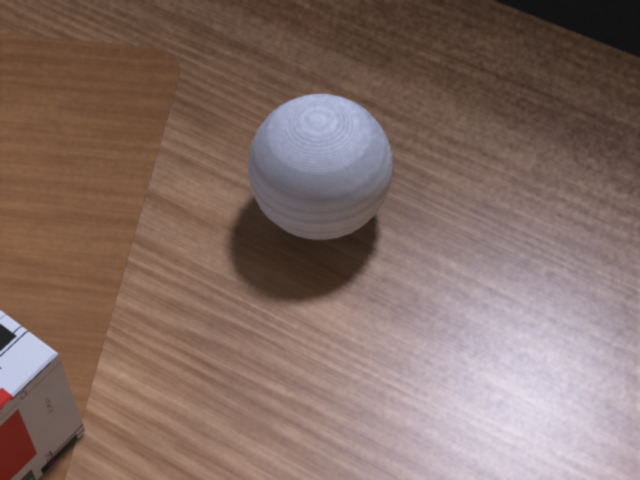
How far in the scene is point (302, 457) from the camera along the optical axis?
48.5 centimetres

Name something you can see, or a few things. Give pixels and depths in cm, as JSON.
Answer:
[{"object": "ball", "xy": [320, 166], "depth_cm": 49.8}]

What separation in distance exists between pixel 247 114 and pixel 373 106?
0.05 m

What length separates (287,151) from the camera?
0.50 m

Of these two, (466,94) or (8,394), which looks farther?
(466,94)

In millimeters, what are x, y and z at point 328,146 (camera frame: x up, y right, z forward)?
(35, 3, 499)

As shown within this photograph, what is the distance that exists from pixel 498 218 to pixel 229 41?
0.15 m

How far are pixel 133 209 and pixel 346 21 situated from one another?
0.14 meters

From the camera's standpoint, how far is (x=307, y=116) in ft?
1.66

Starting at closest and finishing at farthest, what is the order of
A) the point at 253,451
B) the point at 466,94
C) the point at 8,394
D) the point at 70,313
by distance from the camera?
the point at 8,394 < the point at 253,451 < the point at 70,313 < the point at 466,94

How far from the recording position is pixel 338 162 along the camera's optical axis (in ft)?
1.64

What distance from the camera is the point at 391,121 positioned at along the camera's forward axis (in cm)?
57.7

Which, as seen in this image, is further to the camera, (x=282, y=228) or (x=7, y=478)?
(x=282, y=228)

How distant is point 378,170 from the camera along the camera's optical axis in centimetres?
50.9

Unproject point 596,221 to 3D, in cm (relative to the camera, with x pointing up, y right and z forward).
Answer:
(0.7, 11.1, 54.3)

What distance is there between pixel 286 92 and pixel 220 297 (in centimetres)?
10.9

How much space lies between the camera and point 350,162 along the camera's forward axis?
500 mm

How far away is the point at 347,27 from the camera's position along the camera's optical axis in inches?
24.02
